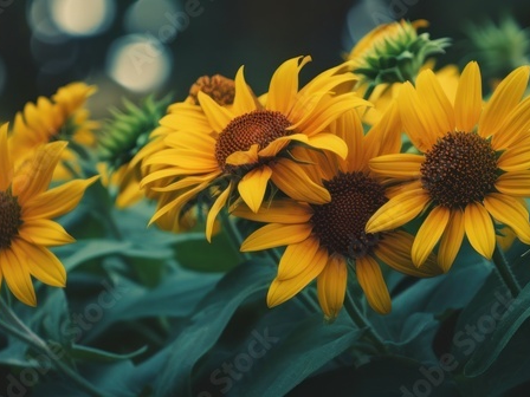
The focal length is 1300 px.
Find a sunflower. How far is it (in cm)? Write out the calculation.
Position in the image: (251, 144)
Opposite edges: (156, 189), (355, 92)
Size in the image = sqrt((355 - 156)^2 + (189 - 92)^2) = 221 px
True size ≈ 10.6 cm
Distance from the camera = focal length * true size / size in the image = 1300 * 10.6 / 221 = 62.4 cm
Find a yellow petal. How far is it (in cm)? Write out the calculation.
Position in the image: (276, 236)
Opposite edges: (240, 245), (309, 228)
Size in the image = sqrt((309 - 240)^2 + (245 - 228)^2) = 71 px
True size ≈ 3.3 cm
Distance from the camera = focal length * true size / size in the image = 1300 * 3.3 / 71 = 60.4 cm
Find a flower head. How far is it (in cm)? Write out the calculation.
Position in the image: (469, 164)
Opposite edges: (414, 261), (528, 67)
Size in the image = sqrt((528 - 414)^2 + (261 - 67)^2) = 225 px
True size ≈ 10.4 cm
Distance from the camera = focal length * true size / size in the image = 1300 * 10.4 / 225 = 60.1 cm
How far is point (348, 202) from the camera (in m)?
0.619
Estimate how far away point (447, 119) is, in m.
0.621
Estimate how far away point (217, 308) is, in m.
0.693
